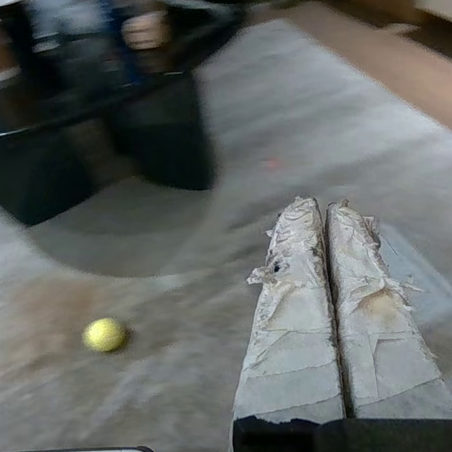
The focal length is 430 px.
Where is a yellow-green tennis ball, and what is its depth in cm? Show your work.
Location: (105, 334)
Edge pixels: (83, 335), (125, 335)
Size in the image = 125 - 83 = 42 px
Physical size ≈ 8.2 cm
Distance from the camera = focal length · physical size / size in the image = 430 · 8.2 / 42 = 84.0 cm
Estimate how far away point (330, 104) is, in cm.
146.8
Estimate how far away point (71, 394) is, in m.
0.83
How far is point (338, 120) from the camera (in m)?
1.39
